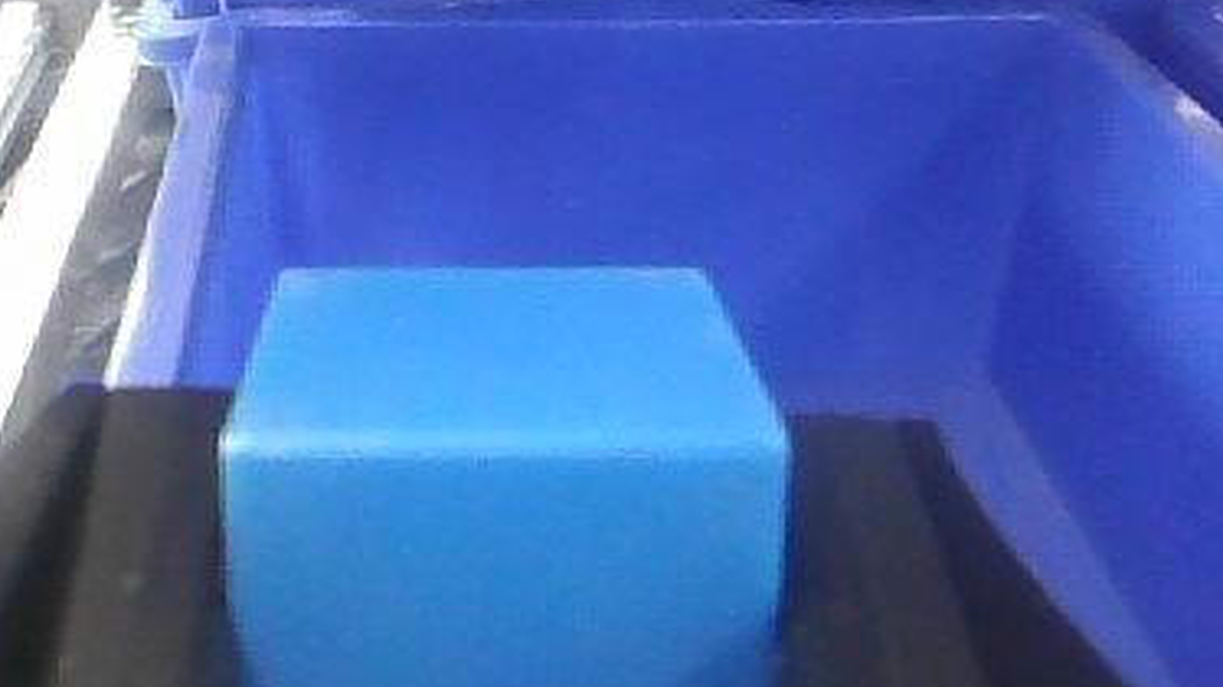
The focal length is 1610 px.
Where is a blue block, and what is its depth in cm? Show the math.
Position in the image: (505, 482)
Endpoints: (233, 595), (776, 595)
Apparent size = 776 - 233 = 543 px
Actual size: about 3.4 cm
Depth = focal length * actual size / apparent size = 1610 * 3.4 / 543 = 10.1 cm
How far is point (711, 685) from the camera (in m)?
0.103
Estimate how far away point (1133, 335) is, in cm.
54.2
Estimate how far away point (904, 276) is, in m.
0.646
